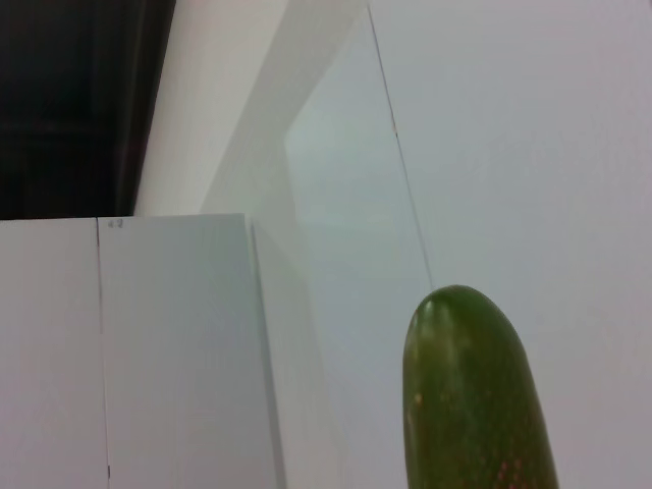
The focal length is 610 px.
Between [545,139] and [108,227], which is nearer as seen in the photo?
[545,139]

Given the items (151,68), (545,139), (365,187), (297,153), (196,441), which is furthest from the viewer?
(151,68)

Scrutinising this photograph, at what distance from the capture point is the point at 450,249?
0.754 m

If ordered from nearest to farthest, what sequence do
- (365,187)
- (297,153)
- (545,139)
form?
(545,139)
(365,187)
(297,153)

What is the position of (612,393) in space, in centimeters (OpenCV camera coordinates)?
(24.6, 12.9, 54.7)

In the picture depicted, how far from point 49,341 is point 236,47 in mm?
837

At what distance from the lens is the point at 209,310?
1.530m

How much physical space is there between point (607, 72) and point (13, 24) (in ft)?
11.166

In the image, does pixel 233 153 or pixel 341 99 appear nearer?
pixel 341 99

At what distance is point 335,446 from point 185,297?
598mm

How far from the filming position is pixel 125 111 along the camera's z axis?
117.20 inches

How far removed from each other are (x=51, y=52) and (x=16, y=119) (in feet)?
1.858

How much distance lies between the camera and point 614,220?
53.9cm

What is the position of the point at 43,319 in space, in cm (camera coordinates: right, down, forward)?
(-66.7, 16.6, 143.2)

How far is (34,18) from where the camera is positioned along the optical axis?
317.1 centimetres

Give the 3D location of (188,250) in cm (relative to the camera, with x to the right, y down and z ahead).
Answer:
(-36.5, 0.7, 156.2)

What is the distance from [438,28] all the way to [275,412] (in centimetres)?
101.9

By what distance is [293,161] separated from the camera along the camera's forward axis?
123.4 centimetres

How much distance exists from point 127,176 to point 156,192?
62.4 cm

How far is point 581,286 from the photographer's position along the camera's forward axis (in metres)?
0.574

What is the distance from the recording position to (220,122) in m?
1.745

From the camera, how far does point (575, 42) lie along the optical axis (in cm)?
57.2

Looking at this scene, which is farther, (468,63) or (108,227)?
(108,227)
